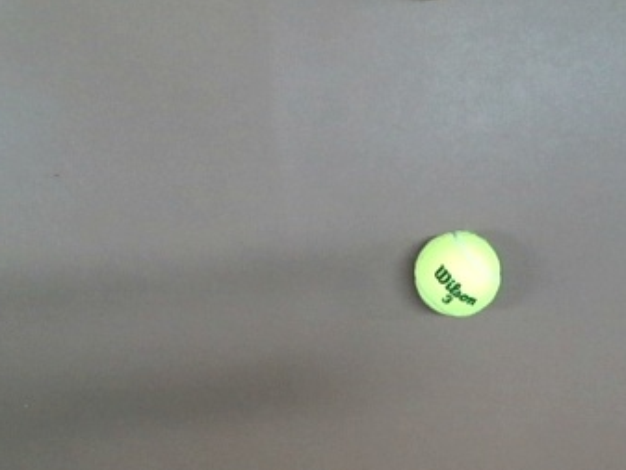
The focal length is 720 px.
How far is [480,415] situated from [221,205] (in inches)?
11.34

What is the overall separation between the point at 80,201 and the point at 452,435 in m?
0.38

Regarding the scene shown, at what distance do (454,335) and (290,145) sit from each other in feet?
0.69

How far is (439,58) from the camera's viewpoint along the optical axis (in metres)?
0.58

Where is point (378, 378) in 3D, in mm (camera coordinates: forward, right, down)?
(621, 57, 125)

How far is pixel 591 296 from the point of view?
59.2 cm

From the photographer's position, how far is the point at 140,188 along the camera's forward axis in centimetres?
62.3

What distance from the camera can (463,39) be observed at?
1.904ft

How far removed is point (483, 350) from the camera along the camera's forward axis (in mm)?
608

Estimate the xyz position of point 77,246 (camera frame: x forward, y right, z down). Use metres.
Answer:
(0.635, -0.200, 0.011)

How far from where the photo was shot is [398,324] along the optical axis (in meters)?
0.61

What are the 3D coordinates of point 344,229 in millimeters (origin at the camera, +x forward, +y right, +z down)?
(608, 28, -4)

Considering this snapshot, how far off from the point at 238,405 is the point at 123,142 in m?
0.24

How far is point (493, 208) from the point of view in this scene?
1.946 feet

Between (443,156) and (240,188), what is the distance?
170 mm

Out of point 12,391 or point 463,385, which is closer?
point 463,385

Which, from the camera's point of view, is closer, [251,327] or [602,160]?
[602,160]

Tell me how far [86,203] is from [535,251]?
1.251 ft

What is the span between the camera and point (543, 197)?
58.8cm

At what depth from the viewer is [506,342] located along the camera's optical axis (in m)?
0.60
